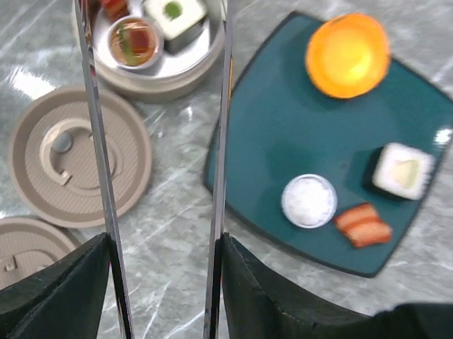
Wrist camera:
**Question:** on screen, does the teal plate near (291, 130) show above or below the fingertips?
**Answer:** The teal plate near (291, 130) appears above the fingertips in the 2D image.

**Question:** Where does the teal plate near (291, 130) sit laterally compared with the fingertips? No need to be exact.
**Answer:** The horizontal offset in the image from the tool tip to the teal plate near (291, 130) is 10 cm right.

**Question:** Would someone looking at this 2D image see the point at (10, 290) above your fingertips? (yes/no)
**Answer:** No.

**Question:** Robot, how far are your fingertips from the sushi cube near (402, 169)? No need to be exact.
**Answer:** From the fingertips, the distance to the sushi cube near (402, 169) comes to 23 cm.

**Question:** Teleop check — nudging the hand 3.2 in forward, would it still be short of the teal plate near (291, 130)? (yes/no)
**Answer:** yes

